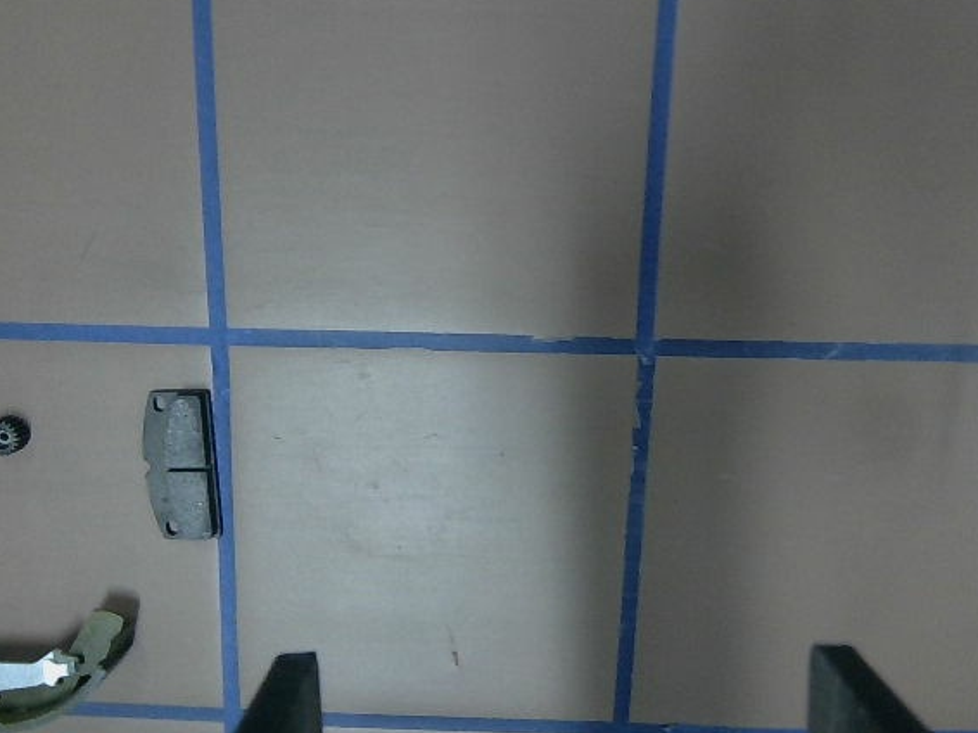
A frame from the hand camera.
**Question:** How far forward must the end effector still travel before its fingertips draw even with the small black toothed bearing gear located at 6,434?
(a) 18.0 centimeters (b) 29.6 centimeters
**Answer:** b

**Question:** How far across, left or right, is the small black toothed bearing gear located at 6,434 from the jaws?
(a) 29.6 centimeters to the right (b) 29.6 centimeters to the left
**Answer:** b

